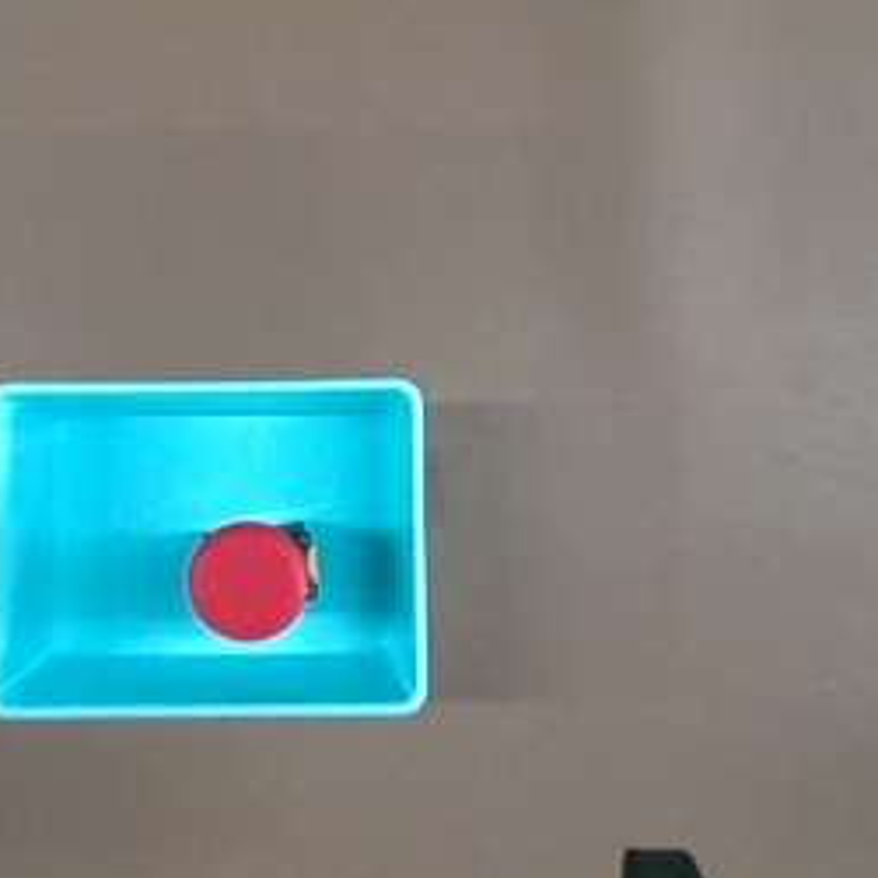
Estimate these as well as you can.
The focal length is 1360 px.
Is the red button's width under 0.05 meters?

Yes.

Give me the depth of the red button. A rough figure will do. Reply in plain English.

Measured from the camera, the red button is 0.43 meters away.

